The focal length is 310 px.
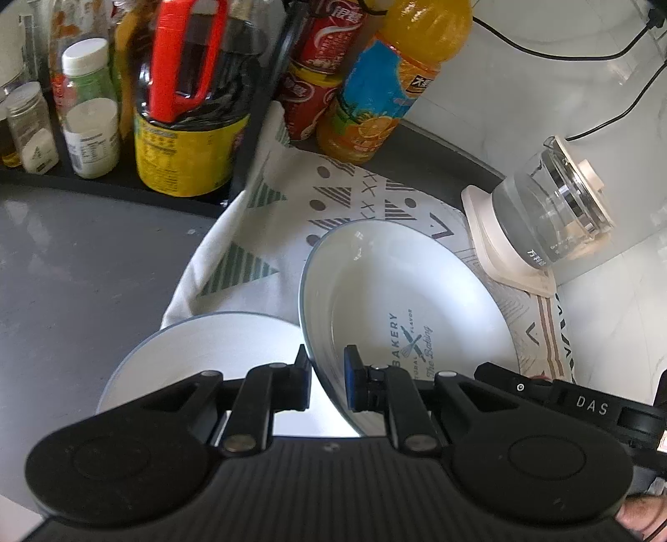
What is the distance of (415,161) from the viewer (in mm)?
430

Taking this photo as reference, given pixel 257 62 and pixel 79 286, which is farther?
pixel 79 286

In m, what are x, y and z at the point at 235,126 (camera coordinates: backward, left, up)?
(-0.205, 0.071, 0.113)

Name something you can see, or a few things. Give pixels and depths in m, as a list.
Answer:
- white plate (400, 292): 0.213 m
- oil bottle (188, 125): 0.182 m
- black rack (125, 182): 0.237 m
- patterned cloth (266, 232): 0.290 m
- orange juice bottle (384, 92): 0.278 m

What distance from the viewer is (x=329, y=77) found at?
0.289 meters

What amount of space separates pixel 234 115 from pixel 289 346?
175 millimetres

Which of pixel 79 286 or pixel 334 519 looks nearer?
pixel 334 519

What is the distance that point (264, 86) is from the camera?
15.5 cm

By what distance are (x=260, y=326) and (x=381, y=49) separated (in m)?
0.280

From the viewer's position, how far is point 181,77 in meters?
0.155

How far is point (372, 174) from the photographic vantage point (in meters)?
0.380

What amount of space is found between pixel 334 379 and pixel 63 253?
258 mm

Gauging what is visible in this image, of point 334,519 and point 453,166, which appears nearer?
point 334,519

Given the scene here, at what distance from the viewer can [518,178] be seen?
361 mm

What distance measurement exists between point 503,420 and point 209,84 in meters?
0.238

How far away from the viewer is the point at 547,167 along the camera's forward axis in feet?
1.026

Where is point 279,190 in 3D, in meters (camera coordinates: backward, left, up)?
(-0.315, 0.054, 0.092)

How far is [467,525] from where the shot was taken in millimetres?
35
